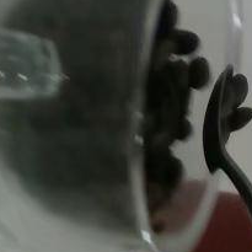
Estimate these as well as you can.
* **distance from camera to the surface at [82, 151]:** 17.1 centimeters
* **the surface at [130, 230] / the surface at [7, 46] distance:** 5.2 centimeters
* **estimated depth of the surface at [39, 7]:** 18.3 centimeters
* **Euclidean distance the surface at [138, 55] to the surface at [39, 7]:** 3.3 centimeters
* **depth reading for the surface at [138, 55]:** 16.3 centimeters
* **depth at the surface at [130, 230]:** 17.4 centimeters
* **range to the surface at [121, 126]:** 16.3 centimeters
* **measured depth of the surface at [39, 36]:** 17.8 centimeters
